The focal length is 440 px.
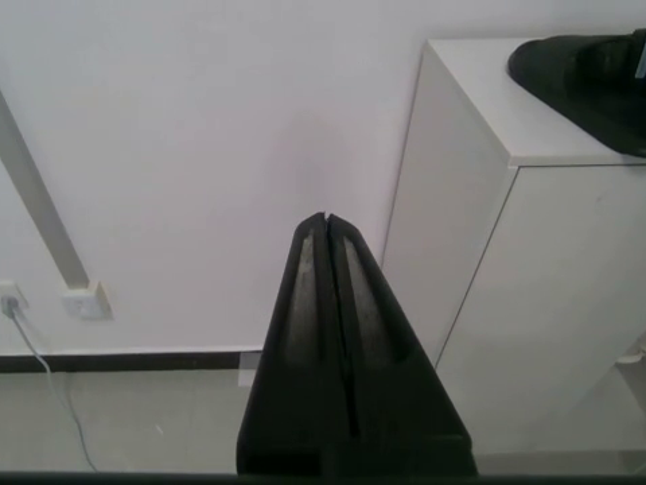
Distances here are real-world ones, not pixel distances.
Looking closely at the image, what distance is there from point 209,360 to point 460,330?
721mm

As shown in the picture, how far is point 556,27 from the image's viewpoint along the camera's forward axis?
24.17 inches

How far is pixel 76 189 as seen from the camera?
0.708 metres

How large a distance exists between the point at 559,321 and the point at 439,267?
15.3cm

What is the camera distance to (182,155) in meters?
0.686

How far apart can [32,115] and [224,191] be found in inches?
11.86

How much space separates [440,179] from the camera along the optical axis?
56.3 cm

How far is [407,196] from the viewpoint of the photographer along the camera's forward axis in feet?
2.308

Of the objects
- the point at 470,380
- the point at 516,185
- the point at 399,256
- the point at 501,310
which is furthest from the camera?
the point at 399,256

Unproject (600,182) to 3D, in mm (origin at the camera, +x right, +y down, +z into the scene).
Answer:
(241, -52, 403)

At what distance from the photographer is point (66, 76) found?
1.912ft

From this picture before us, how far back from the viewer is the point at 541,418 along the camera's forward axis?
2.543ft

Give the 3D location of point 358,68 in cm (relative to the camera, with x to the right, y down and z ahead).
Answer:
(4.8, -24.2, 62.2)

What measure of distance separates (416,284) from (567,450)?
0.534 metres

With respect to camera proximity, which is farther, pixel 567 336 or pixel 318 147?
pixel 318 147

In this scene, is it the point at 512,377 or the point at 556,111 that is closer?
the point at 556,111

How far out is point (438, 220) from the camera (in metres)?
0.573
